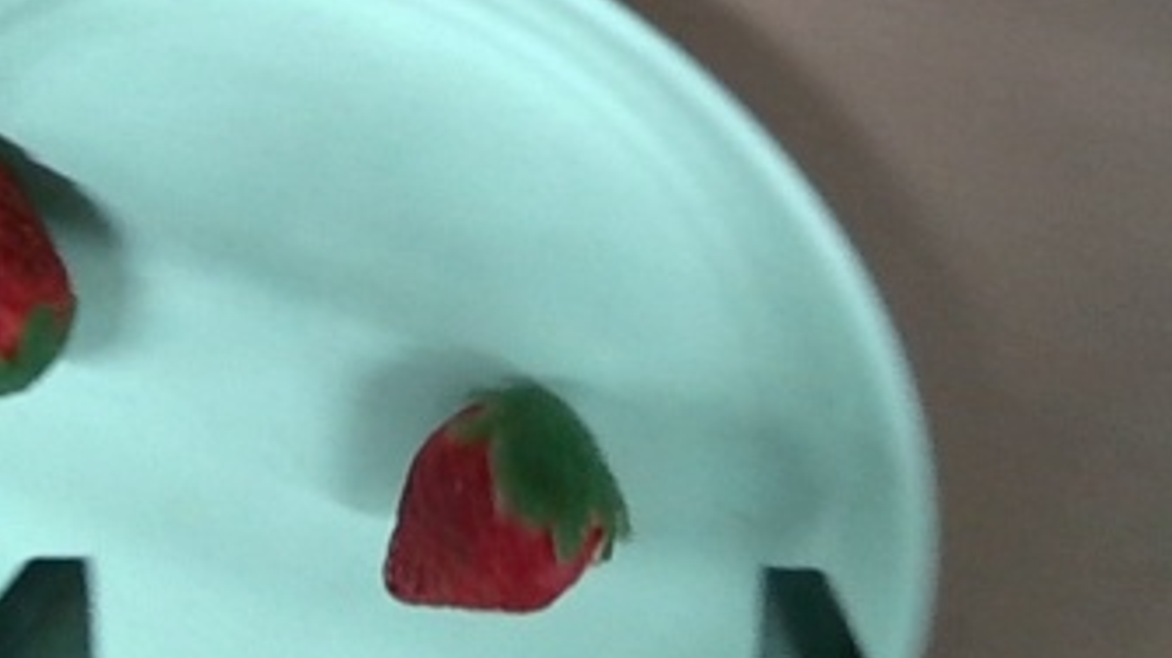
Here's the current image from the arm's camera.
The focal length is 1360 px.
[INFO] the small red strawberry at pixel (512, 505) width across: 0.036 m
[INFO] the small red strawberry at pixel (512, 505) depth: 0.190 m
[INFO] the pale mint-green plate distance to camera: 0.197 m
